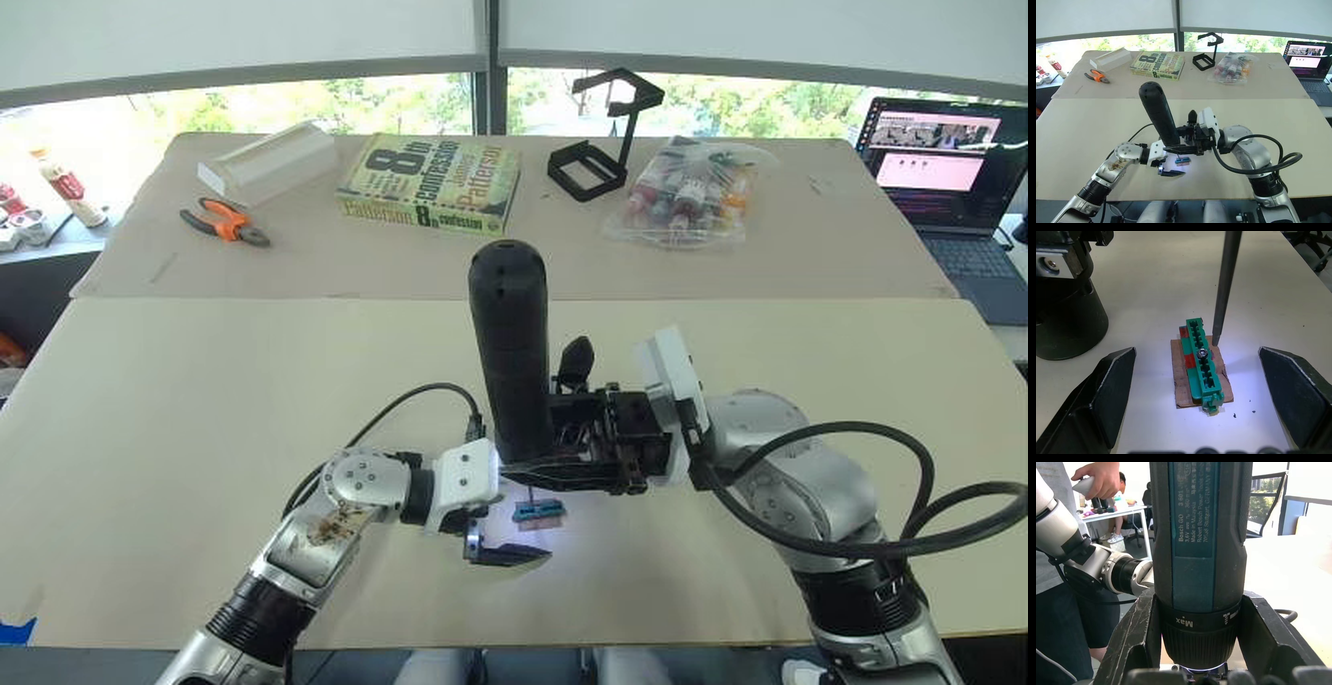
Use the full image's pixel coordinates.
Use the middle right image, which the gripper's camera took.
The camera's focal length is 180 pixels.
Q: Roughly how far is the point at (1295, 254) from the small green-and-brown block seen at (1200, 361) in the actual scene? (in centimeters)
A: Around 15.8 centimeters
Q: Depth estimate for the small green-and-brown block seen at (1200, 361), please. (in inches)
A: Around 3.4 inches
